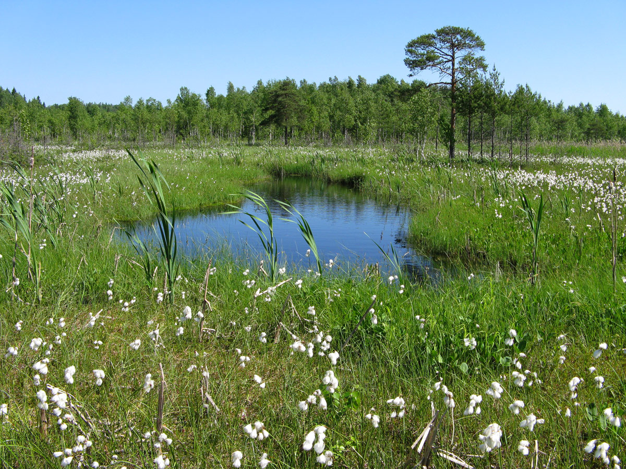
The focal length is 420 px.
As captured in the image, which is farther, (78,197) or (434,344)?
(78,197)

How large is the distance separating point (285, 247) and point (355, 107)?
44903mm

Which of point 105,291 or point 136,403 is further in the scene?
point 105,291

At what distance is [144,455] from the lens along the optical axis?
2.03m

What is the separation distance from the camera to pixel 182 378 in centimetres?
274

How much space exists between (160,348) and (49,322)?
32.2 inches

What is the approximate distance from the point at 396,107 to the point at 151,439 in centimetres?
4729

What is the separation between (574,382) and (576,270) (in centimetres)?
420

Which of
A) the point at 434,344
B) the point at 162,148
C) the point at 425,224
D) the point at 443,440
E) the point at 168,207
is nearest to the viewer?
the point at 443,440

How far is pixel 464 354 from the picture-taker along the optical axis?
10.3ft

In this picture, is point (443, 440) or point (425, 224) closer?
point (443, 440)

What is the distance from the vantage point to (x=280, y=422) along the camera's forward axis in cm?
230

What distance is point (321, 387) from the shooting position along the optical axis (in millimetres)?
2176

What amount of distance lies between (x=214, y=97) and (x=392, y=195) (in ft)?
230

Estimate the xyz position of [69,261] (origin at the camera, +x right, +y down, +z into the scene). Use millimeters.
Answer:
(-2720, 300, 4727)

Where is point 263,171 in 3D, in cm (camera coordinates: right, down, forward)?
(-265, -338, 2270)

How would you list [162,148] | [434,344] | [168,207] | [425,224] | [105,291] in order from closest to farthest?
[434,344], [105,291], [425,224], [168,207], [162,148]

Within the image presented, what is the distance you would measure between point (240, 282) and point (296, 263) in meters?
2.01

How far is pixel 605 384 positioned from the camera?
2549 millimetres

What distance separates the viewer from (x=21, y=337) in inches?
127

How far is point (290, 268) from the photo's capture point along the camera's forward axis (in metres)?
5.91

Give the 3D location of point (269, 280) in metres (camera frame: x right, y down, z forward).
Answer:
(-0.46, 0.50, 4.54)

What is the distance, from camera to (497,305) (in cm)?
386
